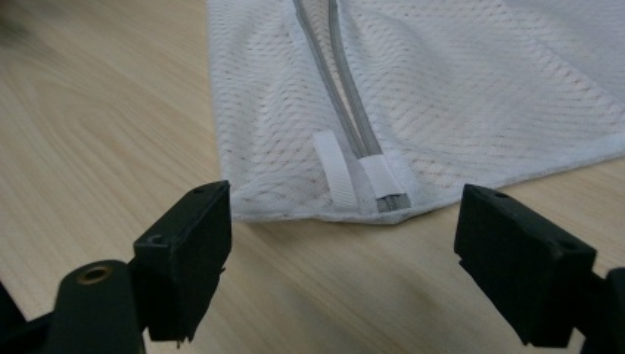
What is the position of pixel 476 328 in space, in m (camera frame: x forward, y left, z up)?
(0.111, -0.057, -0.053)

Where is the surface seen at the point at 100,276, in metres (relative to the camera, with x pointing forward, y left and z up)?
(0.061, 0.040, -0.019)

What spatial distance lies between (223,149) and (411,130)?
0.307 ft

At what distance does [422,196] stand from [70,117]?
19.8 centimetres

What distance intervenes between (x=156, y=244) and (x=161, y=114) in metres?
0.139

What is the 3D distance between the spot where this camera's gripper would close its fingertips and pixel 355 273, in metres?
0.034

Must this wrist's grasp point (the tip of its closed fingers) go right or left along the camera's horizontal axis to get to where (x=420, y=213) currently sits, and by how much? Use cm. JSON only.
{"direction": "right", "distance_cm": 3.7}

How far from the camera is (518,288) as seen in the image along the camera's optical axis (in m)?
0.070

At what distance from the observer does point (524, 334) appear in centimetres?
6.8

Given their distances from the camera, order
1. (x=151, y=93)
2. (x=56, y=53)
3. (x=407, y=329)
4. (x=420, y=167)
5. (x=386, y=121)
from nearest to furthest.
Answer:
1. (x=407, y=329)
2. (x=420, y=167)
3. (x=386, y=121)
4. (x=151, y=93)
5. (x=56, y=53)

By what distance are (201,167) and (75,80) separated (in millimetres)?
121

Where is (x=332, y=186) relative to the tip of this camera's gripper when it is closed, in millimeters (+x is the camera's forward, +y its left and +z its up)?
(16, 1, 3)

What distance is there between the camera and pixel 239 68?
19.4cm

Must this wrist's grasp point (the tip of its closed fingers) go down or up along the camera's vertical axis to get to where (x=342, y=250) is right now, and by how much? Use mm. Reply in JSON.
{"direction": "down", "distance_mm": 23}

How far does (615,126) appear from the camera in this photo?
151 mm

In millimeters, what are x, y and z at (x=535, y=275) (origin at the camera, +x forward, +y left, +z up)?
(65, -46, -20)

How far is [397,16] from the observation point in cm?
21.7

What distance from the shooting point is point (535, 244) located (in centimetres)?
6.5

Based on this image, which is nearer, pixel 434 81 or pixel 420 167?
pixel 420 167

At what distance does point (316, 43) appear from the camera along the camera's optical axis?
0.201m

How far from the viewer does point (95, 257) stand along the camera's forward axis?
13.5 centimetres

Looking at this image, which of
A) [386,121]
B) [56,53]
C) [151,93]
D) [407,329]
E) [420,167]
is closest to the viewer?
[407,329]

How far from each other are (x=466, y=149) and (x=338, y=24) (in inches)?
4.62

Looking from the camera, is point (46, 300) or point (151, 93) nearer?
point (46, 300)

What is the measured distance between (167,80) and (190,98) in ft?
0.083

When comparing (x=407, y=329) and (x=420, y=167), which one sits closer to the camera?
(x=407, y=329)

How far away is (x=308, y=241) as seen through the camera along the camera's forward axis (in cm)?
13.3
